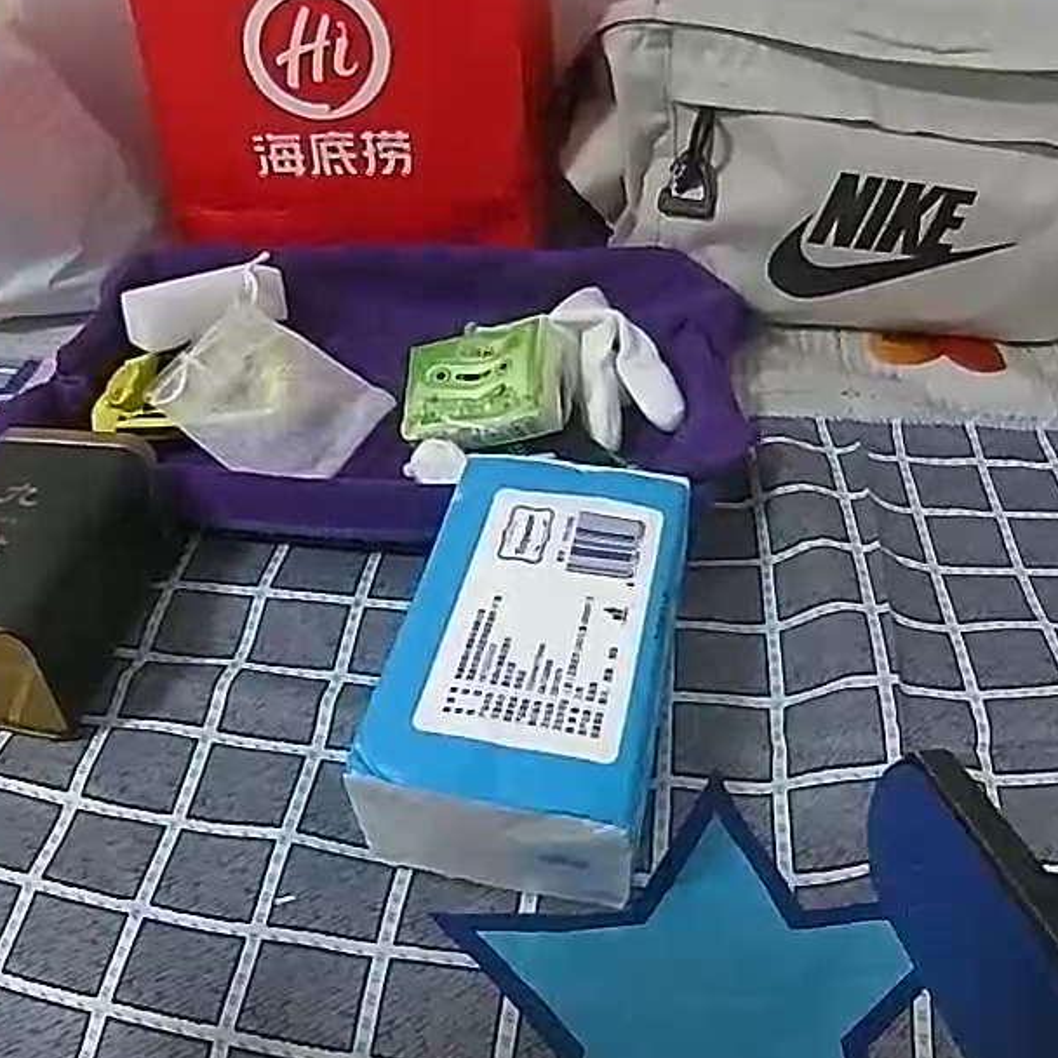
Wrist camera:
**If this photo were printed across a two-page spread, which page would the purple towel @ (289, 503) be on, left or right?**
Left.

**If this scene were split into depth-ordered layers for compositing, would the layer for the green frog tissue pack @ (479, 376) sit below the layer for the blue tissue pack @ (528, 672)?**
Yes.

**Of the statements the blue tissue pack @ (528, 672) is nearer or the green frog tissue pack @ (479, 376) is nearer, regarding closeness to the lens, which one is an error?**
The green frog tissue pack is nearer.

